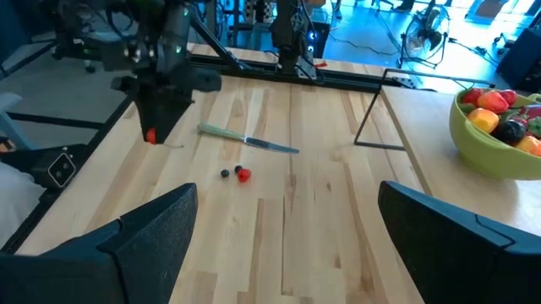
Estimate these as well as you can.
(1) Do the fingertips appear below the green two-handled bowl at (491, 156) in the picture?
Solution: Yes.
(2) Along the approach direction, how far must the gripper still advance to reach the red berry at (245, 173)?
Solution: Still 13.9 inches.
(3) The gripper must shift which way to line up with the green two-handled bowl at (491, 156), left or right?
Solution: The answer is right.
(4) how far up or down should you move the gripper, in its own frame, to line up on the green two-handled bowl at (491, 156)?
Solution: The gripper should go 2.3 inches down.
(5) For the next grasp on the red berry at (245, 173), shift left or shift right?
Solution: Looks like left.
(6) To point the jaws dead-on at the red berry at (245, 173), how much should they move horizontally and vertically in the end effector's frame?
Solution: Go 2.1 inches left and 6.2 inches down.
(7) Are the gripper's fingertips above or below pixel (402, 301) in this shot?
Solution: In the shot, the gripper's fingertips are above pixel (402, 301).
